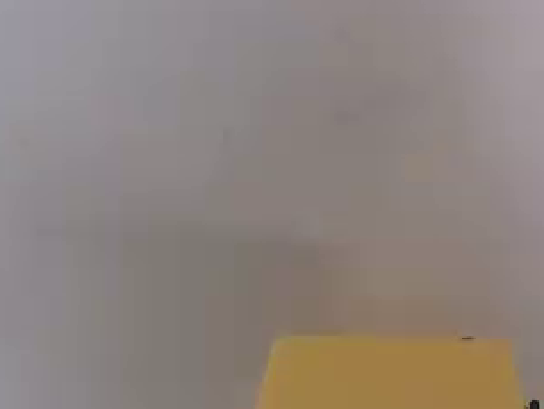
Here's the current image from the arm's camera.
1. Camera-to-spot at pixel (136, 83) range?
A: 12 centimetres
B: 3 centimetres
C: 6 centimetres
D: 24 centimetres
A
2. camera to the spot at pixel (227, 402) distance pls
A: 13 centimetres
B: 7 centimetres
A
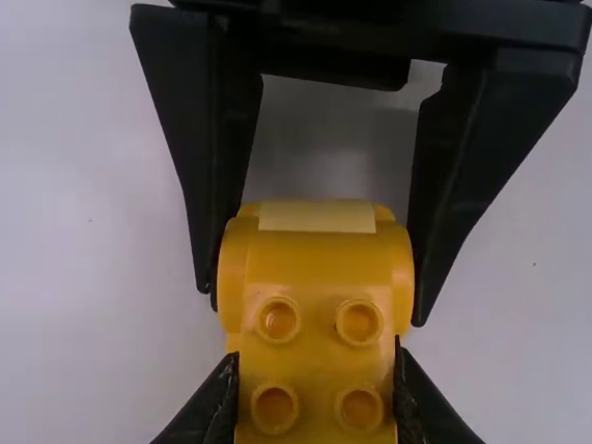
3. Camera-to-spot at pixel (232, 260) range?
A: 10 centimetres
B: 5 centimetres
A
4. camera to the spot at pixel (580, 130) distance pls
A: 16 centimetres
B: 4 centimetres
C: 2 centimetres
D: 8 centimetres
A
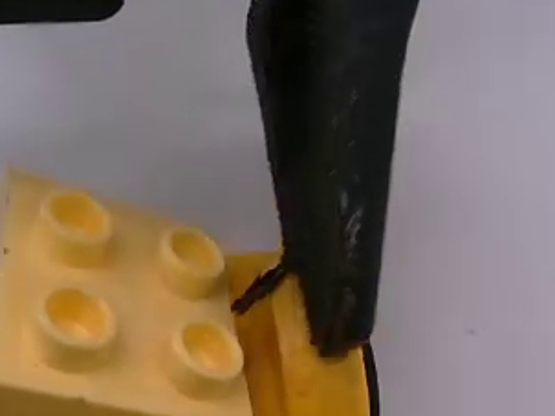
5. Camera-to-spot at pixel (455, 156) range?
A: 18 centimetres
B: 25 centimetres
A
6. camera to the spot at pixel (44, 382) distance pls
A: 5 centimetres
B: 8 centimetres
B
